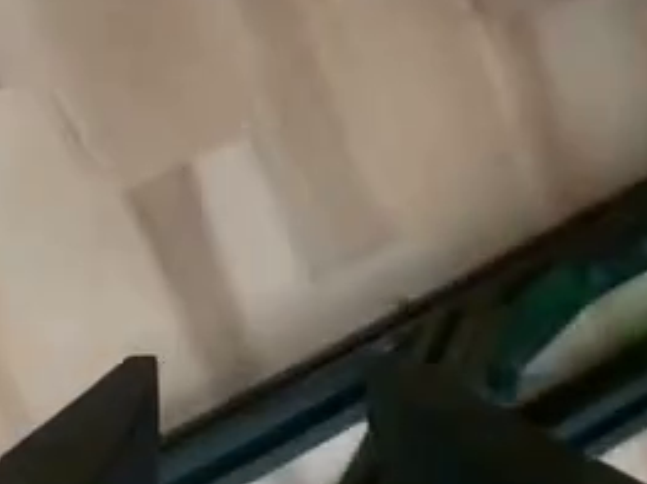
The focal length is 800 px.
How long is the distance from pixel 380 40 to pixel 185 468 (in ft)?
0.50

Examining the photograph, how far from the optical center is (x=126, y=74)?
0.796ft

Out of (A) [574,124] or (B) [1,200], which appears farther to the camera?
(A) [574,124]

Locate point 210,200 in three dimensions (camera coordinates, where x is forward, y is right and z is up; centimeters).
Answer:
(25.7, -3.7, 1.4)

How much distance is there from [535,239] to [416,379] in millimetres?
213

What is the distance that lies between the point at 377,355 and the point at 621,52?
143 mm

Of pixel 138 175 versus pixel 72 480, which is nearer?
pixel 72 480

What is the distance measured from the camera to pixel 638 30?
1.009ft

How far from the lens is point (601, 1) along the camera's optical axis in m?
0.30

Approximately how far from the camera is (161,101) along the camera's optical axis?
247 mm

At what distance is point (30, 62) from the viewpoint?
0.23m

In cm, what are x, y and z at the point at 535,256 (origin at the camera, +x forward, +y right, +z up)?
(28.7, 7.1, -0.5)

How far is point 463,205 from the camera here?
29.0 cm

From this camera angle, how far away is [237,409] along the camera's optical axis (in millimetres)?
259

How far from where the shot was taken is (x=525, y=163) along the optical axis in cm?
29.7

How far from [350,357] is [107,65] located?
0.396ft

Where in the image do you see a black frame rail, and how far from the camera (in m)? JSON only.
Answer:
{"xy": [444, 335], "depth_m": 0.265}
